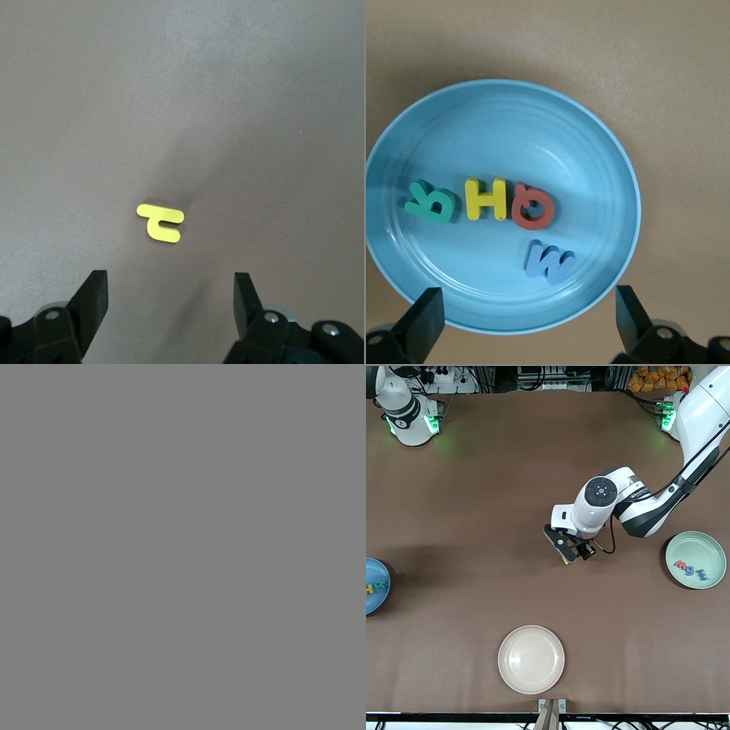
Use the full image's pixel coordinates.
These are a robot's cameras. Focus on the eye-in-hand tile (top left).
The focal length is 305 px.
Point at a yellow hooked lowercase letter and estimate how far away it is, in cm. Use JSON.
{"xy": [154, 228], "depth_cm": 21.6}
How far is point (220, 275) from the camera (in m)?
0.228
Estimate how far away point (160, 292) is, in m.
0.225
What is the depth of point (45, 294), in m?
0.218
